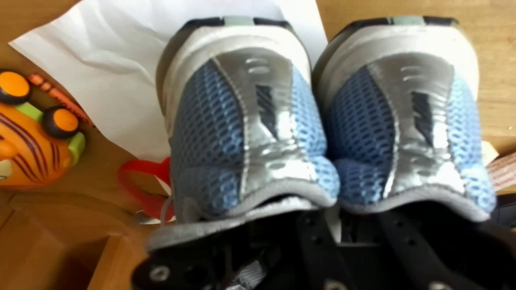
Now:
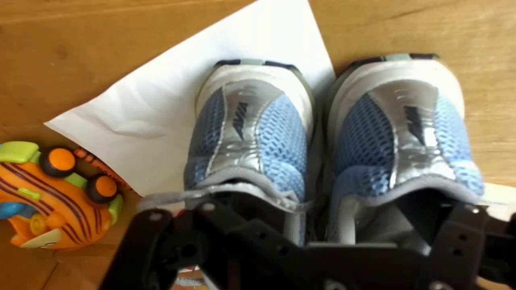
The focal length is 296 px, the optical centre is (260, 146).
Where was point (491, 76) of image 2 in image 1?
[472, 12]
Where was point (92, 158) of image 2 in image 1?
[50, 87]
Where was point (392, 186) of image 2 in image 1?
moved
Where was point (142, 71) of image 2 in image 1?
out of view
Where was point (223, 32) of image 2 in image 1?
out of view
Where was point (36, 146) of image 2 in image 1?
out of view
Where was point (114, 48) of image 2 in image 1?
out of view
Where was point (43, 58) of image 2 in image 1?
out of view
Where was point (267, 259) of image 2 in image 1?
on the gripper
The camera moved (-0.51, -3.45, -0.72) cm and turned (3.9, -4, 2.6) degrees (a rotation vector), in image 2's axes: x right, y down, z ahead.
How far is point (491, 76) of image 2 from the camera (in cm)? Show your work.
Same point in image 1: (472, 12)
Lens distortion: small
Corrected for the turn = (472, 12) rotated by (-3.9, 4, -2.6) degrees = (492, 19)
Disparity in y = 19 - 76 = -57 px
Pixels from centre = 19 - 146 = -127 px
Depth = (focal length × move down - pixels from centre × move ahead) / disparity = (296 × (-3.45) - (-127) × (-0.72)) / (-57) = (-1021.2 - 91.44) / (-57) = -1112.64 / (-57) = 19.5 cm
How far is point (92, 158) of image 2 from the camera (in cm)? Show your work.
Same point in image 1: (50, 87)
Lens distortion: small
Corrected for the turn = (50, 87) rotated by (-3.9, 4, -2.6) degrees = (80, 118)
Disparity in y = 118 - 158 = -40 px
Pixels from centre = 118 - 146 = -28 px
Depth = (focal length × move down - pixels from centre × move ahead) / disparity = (296 × (-3.45) - (-28) × (-0.72)) / (-40) = (-1021.2 - 20.16) / (-40) = -1041.36 / (-40) = 26.0 cm
